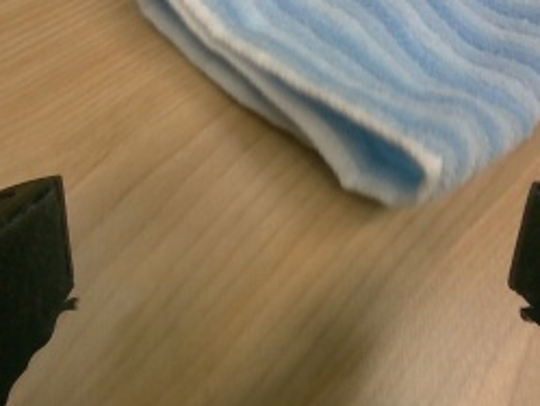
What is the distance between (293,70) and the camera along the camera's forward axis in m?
0.144

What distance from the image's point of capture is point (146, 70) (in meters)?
0.155

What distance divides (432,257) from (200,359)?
7.3 centimetres

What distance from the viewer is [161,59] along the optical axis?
0.157 meters

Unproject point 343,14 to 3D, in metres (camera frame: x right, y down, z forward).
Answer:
(0.025, -0.066, 0.161)

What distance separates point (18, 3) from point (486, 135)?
162 millimetres

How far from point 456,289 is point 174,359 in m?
0.081

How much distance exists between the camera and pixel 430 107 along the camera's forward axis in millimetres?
145

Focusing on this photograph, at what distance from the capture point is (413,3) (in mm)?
167

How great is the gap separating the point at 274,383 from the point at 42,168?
0.295ft

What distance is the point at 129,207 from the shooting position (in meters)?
0.135

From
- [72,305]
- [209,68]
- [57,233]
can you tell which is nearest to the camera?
[57,233]

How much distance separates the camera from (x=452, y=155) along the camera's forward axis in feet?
0.433

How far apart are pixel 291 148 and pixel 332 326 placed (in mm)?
56

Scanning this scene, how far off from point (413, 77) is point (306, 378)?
0.324ft

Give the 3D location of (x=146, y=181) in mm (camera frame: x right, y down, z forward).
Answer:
(-37, -7, 139)

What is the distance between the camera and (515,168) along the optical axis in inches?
6.20

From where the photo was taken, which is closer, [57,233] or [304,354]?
[57,233]

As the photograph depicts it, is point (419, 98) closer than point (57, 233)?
No

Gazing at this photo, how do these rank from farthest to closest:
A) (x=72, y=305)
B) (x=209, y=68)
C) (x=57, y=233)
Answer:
(x=209, y=68) > (x=72, y=305) > (x=57, y=233)

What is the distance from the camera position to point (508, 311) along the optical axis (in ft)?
0.453

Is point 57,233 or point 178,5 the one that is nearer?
point 57,233

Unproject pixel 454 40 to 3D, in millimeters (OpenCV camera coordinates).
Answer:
(64, -57, 164)
